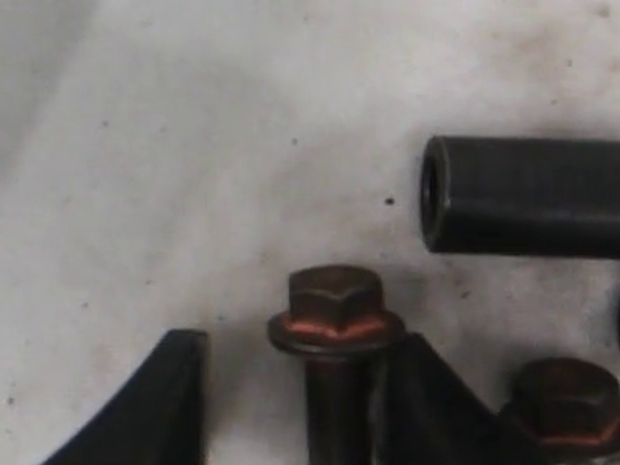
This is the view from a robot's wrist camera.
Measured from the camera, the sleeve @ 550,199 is 0.109 m away.
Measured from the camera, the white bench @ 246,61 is 0.119 m away.
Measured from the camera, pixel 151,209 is 0.122 m away.
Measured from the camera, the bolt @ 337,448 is 0.121 m away.
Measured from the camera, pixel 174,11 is 0.118 m away.
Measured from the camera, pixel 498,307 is 0.127 m away.
